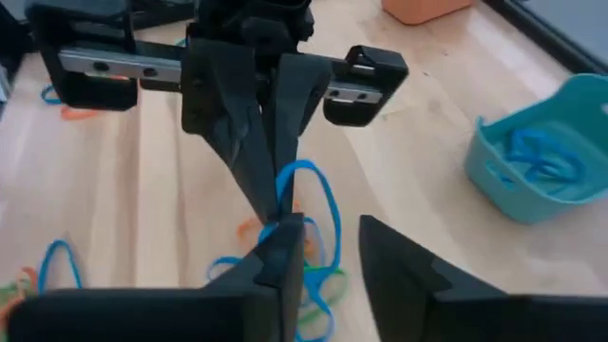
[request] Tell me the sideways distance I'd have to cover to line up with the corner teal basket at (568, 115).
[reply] right by 26.7 cm
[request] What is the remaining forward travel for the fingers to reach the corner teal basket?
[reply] 22.8 cm
